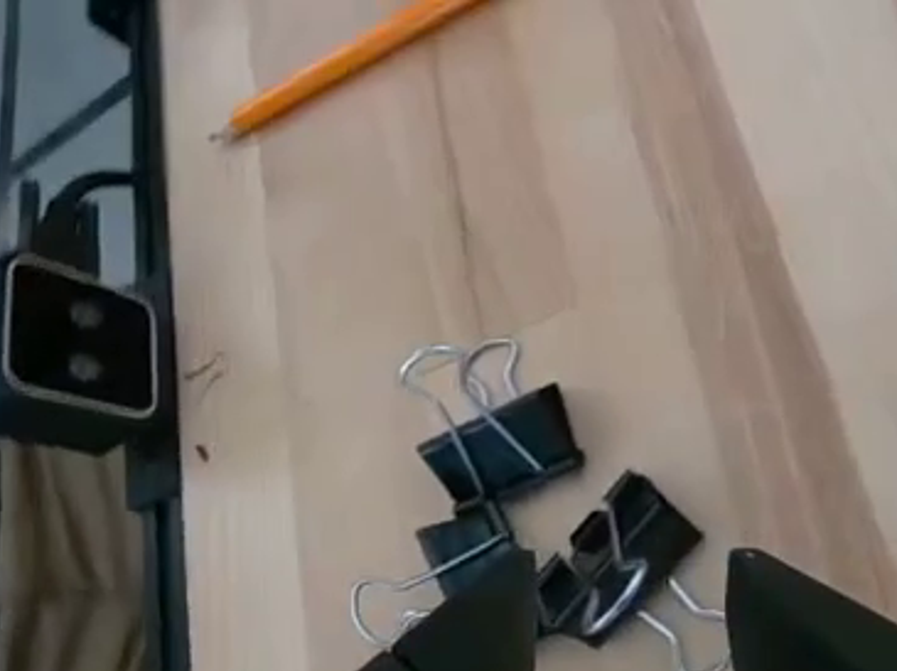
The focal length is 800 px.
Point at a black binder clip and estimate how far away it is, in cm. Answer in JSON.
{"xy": [507, 453], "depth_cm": 17.3}
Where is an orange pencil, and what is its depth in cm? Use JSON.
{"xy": [298, 94], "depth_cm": 24.1}
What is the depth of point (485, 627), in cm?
8.0
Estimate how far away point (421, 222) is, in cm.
21.1
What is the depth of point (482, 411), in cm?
17.5
